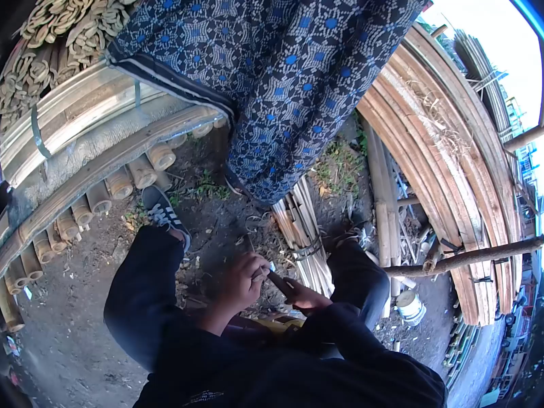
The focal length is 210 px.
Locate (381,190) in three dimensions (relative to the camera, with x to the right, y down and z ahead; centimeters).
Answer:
(65.7, -8.4, 113.7)

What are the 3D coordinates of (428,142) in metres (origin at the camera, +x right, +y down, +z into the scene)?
(0.497, -0.201, 0.506)

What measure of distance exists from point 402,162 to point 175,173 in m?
0.861

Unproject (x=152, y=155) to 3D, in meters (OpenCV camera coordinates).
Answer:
(-0.213, -0.088, 0.322)

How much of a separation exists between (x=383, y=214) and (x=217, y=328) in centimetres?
108.4

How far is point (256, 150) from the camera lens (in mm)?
447

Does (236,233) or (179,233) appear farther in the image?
(236,233)

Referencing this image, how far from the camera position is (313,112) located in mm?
327

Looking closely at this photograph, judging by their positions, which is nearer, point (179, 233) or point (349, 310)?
point (349, 310)

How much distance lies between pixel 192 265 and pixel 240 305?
1.589 feet

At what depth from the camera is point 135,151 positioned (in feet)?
1.030

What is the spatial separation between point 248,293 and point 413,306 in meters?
1.508

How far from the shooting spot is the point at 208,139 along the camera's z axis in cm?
68.9

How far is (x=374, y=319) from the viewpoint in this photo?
46.4cm

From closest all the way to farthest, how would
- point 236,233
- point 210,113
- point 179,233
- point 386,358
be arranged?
1. point 386,358
2. point 210,113
3. point 179,233
4. point 236,233

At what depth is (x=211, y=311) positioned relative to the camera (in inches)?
13.60

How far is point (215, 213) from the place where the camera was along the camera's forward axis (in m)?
0.799

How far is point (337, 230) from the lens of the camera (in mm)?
1021

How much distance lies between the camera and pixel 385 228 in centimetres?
110.4

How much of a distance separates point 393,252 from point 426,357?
66.51 inches

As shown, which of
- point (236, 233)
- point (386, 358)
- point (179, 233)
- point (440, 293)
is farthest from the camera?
point (440, 293)

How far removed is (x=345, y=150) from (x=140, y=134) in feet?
3.290
